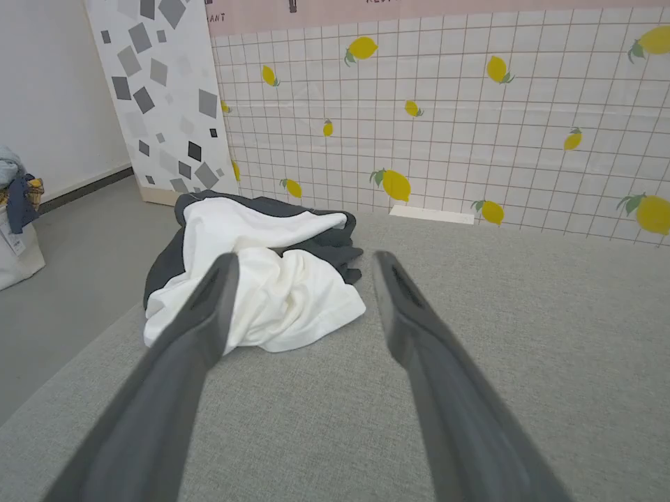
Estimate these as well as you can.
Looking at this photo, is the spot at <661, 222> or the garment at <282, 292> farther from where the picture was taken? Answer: spot at <661, 222>
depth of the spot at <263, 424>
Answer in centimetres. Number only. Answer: 24.8
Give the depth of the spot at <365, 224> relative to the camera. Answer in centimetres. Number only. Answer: 50.0
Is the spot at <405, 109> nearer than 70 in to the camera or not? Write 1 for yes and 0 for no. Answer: 1
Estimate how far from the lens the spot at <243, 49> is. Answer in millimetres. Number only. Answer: 973
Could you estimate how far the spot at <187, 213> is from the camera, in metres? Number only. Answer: 0.330
